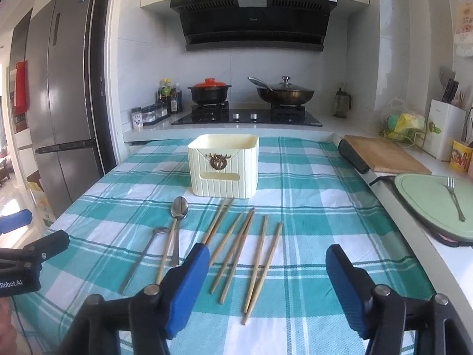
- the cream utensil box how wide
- About 0.164 meters across.
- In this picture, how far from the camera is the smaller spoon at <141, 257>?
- I'd say 0.333 meters.
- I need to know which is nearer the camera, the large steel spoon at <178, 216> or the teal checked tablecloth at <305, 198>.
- Pretty sure it's the large steel spoon.
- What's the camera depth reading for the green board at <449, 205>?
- 0.368 meters.
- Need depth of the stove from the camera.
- That's 1.083 meters.
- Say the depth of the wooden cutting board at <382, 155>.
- That's 0.608 meters.
